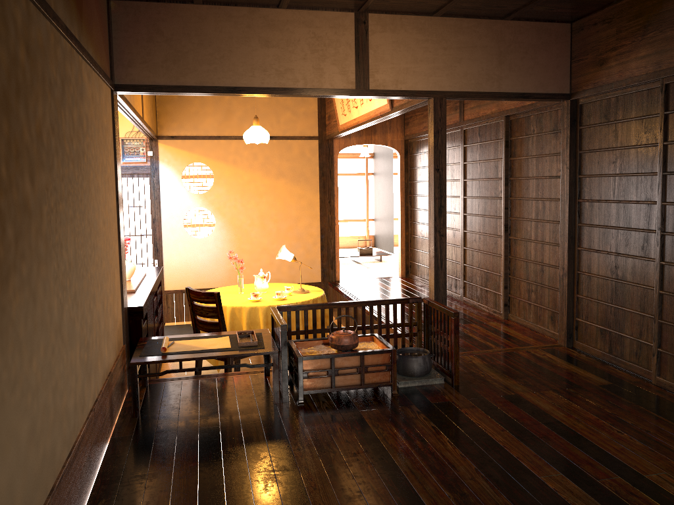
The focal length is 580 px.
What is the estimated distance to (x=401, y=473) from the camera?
2.74 metres

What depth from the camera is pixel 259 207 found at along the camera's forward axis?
8006mm

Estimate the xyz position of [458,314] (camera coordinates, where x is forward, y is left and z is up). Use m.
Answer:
(3.89, -0.81, -0.53)

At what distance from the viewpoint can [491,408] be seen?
352cm

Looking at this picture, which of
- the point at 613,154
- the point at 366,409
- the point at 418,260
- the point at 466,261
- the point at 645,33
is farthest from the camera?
the point at 418,260

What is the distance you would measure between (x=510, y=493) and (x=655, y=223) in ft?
7.44

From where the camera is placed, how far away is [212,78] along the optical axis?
4.00 m

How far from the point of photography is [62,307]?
2.28 m

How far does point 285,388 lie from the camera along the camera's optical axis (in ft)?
12.0

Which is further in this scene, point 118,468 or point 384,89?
point 384,89

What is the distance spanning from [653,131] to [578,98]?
2.59ft

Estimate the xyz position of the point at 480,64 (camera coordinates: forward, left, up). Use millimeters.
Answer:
(4436, -1088, 1305)

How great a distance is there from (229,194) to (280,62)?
4.00m

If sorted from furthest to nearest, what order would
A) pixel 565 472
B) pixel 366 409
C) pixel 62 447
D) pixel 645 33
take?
pixel 645 33 → pixel 366 409 → pixel 565 472 → pixel 62 447

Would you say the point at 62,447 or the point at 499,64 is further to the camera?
the point at 499,64

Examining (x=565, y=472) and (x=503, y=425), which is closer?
(x=565, y=472)

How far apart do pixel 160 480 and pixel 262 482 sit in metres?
0.48

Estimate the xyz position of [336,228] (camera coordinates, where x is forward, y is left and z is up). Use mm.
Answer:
(8280, 5, 101)

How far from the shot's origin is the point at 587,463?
110 inches

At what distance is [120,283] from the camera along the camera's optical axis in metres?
3.87

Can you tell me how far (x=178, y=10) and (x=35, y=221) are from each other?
96.0 inches

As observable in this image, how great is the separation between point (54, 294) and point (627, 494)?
8.20 feet

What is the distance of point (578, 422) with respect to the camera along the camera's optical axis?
3283 millimetres
